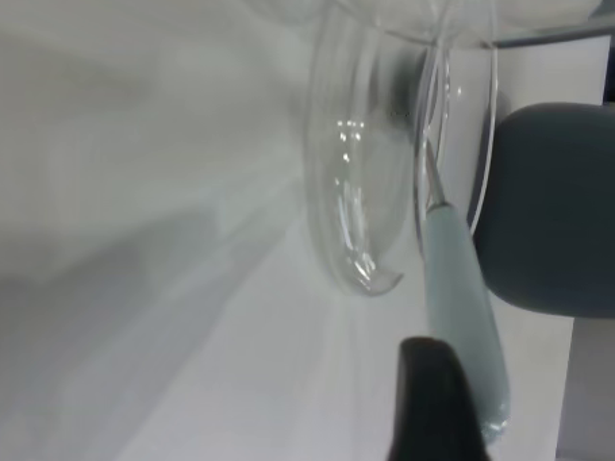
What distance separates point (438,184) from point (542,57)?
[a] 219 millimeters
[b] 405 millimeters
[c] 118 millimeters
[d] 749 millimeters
a

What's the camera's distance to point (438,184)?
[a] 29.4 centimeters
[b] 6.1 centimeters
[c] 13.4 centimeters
a

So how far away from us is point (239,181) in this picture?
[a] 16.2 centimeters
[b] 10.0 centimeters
a

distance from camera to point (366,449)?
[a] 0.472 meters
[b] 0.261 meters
b

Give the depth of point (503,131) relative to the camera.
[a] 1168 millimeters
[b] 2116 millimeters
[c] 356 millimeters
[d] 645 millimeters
c

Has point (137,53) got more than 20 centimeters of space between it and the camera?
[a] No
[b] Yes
a

